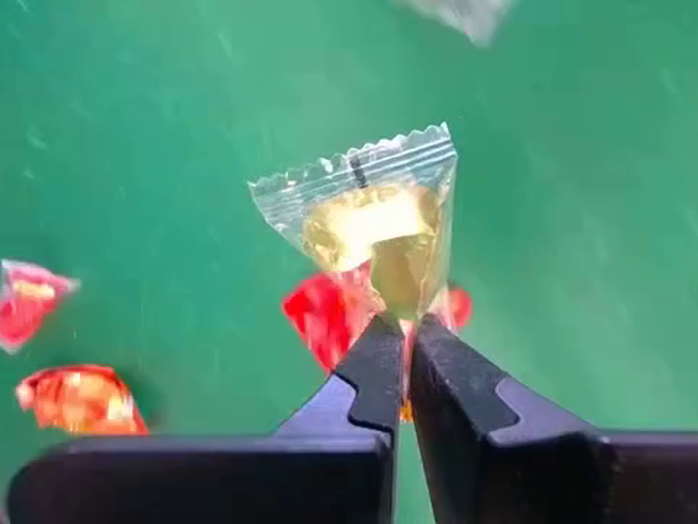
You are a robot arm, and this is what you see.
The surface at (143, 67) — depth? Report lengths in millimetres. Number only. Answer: 249
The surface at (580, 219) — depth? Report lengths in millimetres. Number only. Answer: 223
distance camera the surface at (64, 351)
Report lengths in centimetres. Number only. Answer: 29.3
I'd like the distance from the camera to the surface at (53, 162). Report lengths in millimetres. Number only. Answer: 269
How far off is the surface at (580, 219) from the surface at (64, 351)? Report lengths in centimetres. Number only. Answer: 30.2
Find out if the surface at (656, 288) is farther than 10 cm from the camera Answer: Yes
